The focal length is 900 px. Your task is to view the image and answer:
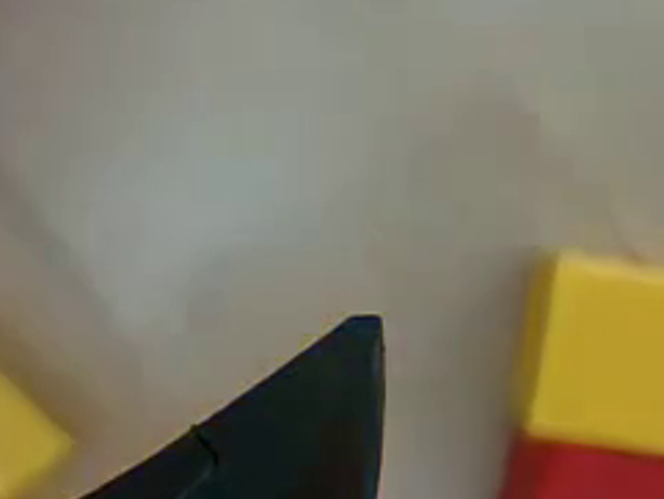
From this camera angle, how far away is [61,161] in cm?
18.1

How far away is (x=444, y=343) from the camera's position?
176mm

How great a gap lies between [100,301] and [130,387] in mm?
17

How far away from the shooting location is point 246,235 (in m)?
0.179

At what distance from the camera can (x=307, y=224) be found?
178 mm

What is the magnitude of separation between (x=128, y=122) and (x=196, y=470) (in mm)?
120

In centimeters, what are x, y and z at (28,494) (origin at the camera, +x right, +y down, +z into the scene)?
(-5.1, 4.2, 16.6)

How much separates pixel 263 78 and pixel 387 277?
1.79 inches

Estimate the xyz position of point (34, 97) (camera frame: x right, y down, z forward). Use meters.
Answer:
(-0.056, -0.029, 0.181)

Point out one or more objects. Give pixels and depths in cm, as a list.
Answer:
- yellow block (626, 357): 14.8 cm

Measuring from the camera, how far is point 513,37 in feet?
0.568

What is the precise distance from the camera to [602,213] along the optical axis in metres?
0.173

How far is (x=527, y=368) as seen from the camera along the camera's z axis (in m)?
0.162

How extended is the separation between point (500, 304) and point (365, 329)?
0.079 m

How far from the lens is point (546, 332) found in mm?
151
